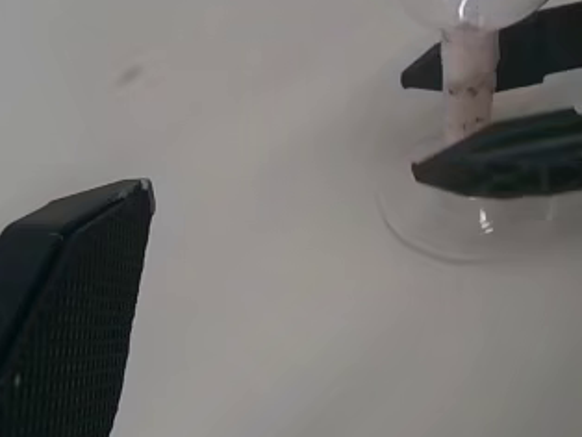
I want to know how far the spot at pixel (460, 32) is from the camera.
19.9 cm from the camera.
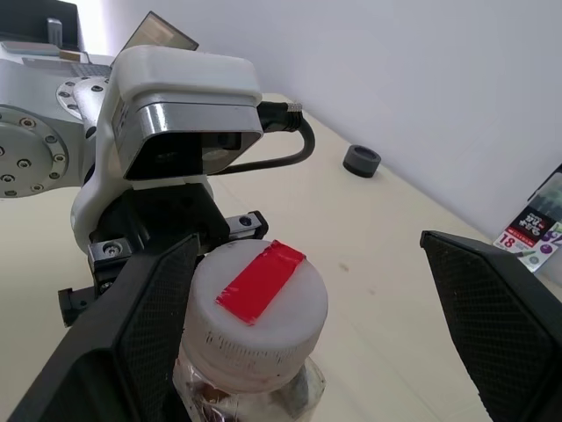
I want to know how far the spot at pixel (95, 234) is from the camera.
15.9 cm from the camera.
